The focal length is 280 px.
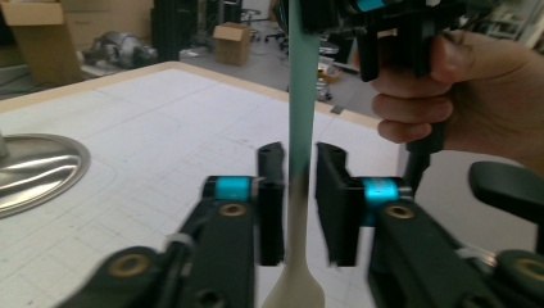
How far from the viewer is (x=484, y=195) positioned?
1.020 feet

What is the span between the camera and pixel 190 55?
2.946 meters

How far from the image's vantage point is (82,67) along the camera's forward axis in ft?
7.031

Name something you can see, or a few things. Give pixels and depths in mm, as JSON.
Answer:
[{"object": "teal spatula", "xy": [302, 109], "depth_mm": 95}]

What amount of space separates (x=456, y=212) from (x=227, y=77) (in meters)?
0.523

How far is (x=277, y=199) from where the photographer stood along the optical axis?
76 mm

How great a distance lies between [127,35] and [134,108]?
7.249ft

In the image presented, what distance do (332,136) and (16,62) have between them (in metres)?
2.600

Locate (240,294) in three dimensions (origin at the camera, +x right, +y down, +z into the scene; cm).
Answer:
(-0.5, 2.2, 4.4)

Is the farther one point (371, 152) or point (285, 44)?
point (285, 44)

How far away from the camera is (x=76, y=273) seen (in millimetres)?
202

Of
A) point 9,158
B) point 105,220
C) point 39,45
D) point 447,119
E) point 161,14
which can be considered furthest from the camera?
point 39,45

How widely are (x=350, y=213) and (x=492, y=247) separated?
306mm

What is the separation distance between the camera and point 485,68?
148 mm

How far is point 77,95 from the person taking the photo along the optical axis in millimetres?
445

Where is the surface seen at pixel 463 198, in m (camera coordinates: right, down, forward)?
(0.245, 0.057, 0.354)

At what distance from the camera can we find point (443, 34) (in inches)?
5.66

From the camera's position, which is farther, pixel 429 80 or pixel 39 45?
pixel 39 45
